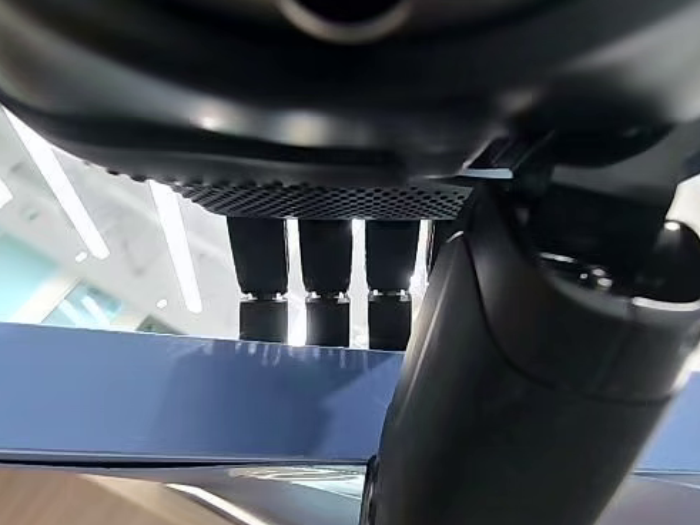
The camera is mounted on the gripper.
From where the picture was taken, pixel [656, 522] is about 13 cm away.
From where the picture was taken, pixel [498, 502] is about 7 cm away.
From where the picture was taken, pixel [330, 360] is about 12 cm away.
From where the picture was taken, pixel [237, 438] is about 10 cm away.
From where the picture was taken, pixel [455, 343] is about 6 cm away.
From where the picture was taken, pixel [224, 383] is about 12 cm away.
